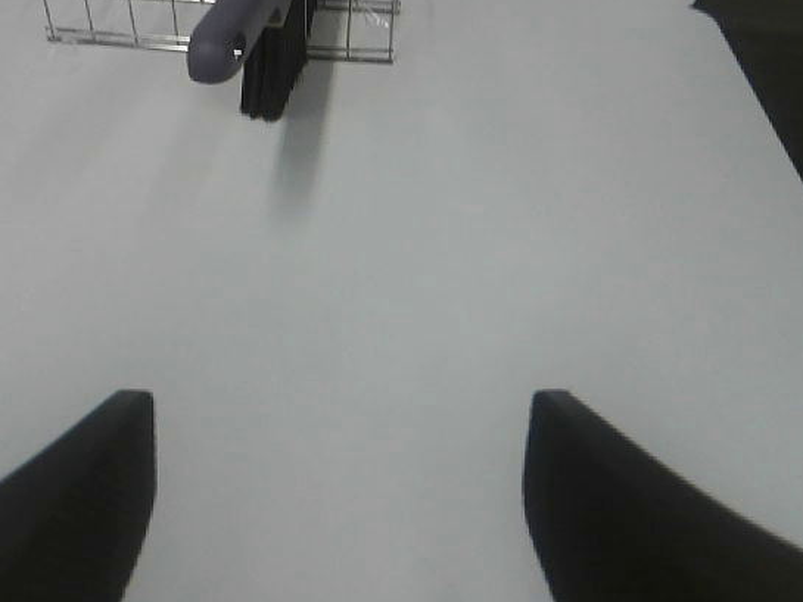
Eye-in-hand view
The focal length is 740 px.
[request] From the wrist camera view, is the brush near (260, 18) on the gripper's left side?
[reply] yes
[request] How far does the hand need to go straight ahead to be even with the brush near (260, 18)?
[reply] 36.9 centimetres
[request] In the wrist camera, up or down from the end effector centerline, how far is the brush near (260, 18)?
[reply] up 4.4 centimetres
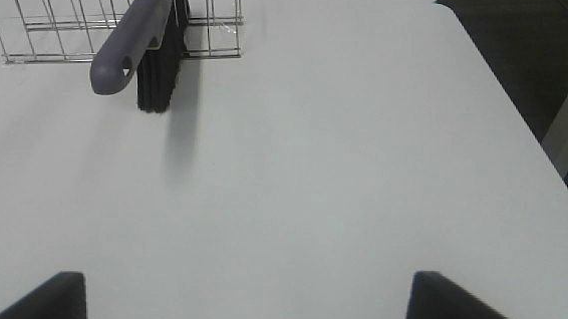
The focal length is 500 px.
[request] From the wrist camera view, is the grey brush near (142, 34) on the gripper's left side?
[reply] yes
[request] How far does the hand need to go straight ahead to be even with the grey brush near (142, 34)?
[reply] 36.6 centimetres
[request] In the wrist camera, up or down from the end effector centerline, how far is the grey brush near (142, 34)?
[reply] up 3.0 centimetres
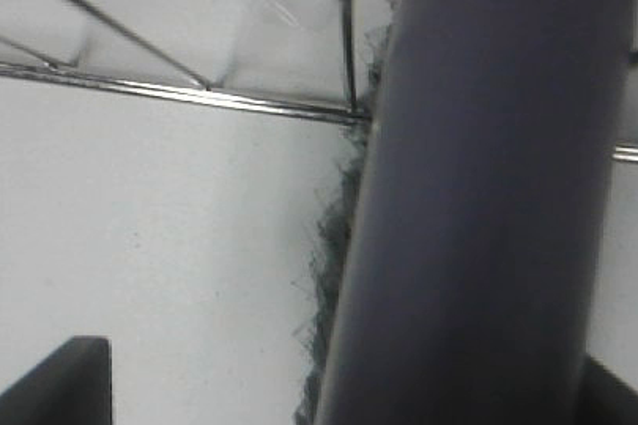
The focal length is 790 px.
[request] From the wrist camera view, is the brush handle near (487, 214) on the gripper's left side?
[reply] no
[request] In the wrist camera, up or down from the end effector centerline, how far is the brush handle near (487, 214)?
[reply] up 3.4 centimetres
